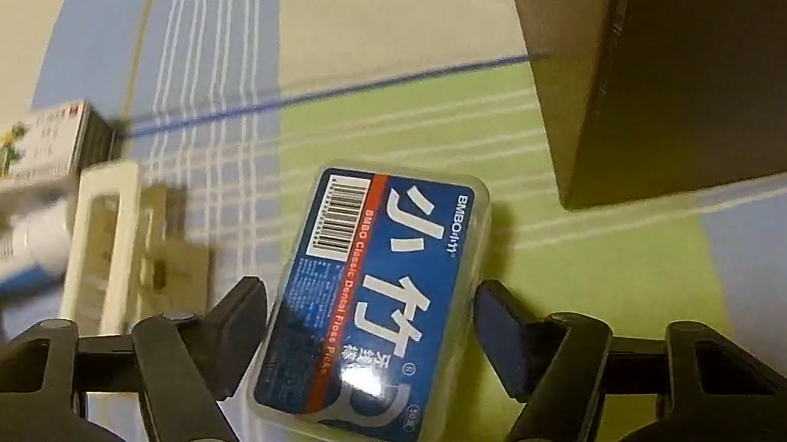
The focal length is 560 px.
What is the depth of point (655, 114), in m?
0.124
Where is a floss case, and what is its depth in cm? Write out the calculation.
Pixel: (372, 299)
Edges: (282, 280), (464, 321)
Span in the image = sqrt((464 - 282)**2 + (321 - 280)**2) = 187 px
True span ~ 4.5 cm
Distance from the camera = focal length * true span / span in the image = 560 * 4.5 / 187 = 13.5 cm
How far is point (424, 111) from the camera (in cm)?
21.0
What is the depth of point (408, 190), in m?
0.140
